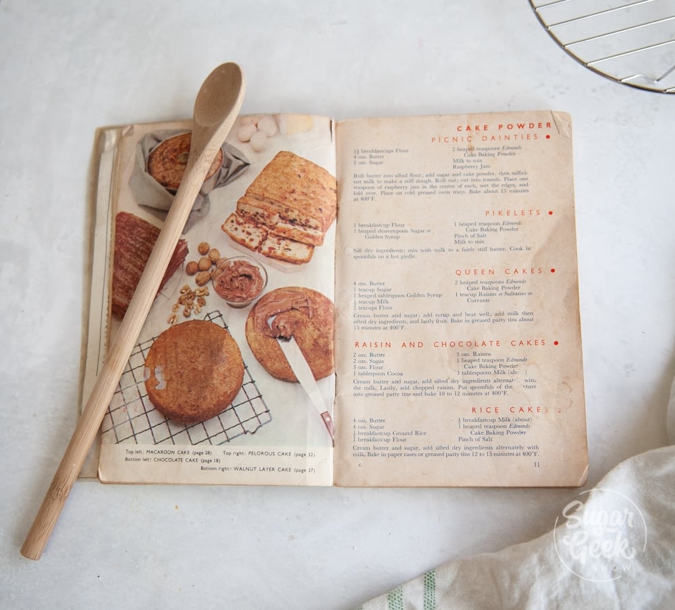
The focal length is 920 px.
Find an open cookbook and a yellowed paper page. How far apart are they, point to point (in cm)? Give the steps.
Open cookbook: pixel (346, 303), depth ≈ 52.4 cm
Yellowed paper page: pixel (459, 303), depth ≈ 52.2 cm
Gap across the image ≈ 6.4 cm
Depth gap = 52.4 - 52.2 = 0.2 cm
Total distance = sqrt(gap across the image^2 + depth gap^2) = sqrt(6.4^2 + 0.2^2) = 6.4 cm
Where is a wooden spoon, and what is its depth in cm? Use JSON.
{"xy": [200, 161], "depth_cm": 52.4}
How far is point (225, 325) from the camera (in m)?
0.52
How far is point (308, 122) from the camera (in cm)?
54.1
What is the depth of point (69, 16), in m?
0.58
